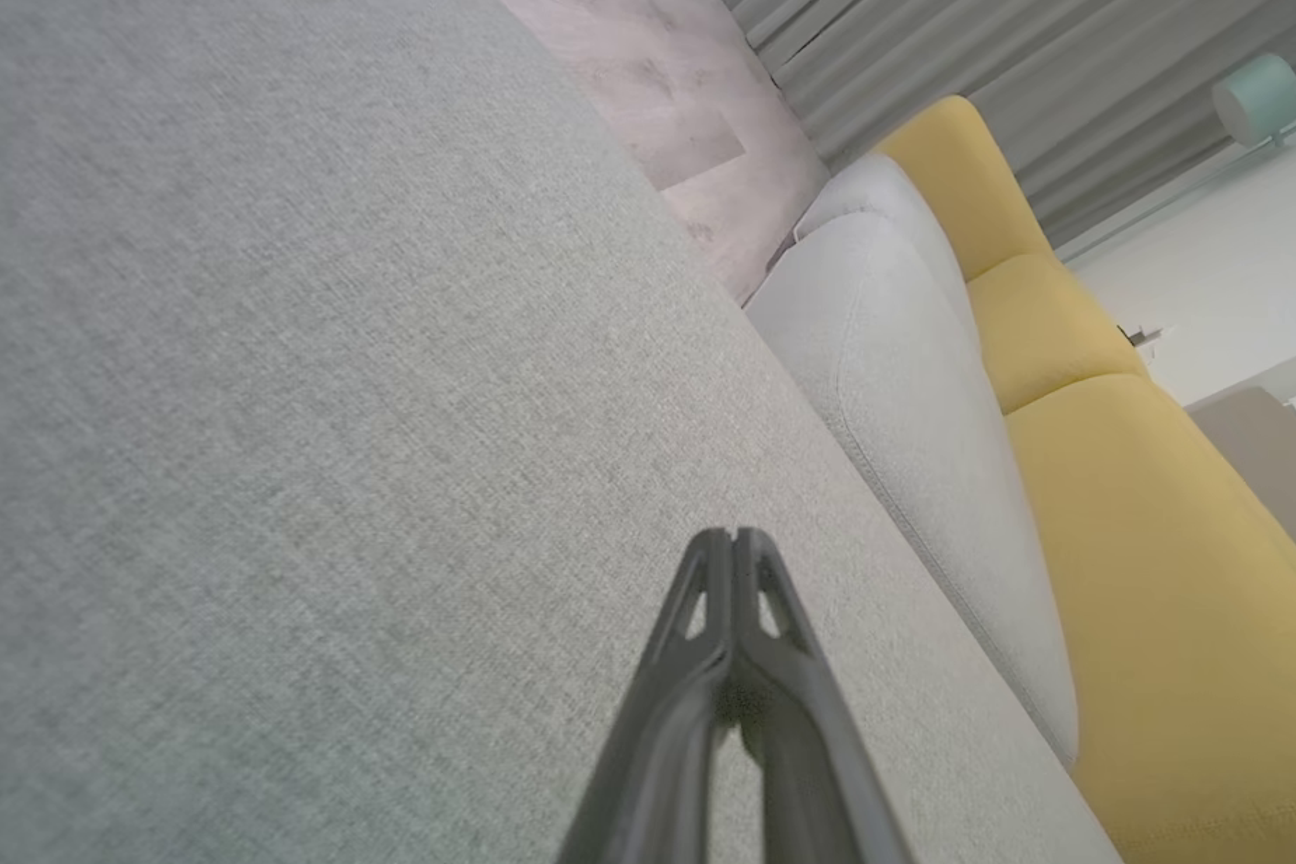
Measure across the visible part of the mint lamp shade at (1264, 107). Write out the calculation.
Real size ≈ 29.8 cm
Edges: (1240, 67), (1281, 135)
Apparent size = sqrt((1281 - 1240)^2 + (135 - 67)^2) = 79 px
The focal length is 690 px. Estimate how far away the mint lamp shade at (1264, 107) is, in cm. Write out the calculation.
Depth = focal length * real size / apparent size = 690 * 29.8 / 79 = 260.3 cm
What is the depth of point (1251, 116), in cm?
244.8
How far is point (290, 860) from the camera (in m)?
0.106
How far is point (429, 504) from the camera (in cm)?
15.2
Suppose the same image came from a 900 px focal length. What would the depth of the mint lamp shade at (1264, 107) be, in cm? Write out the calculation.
Depth = focal length * real size / apparent size = 900 * 29.8 / 79 = 339.5 cm
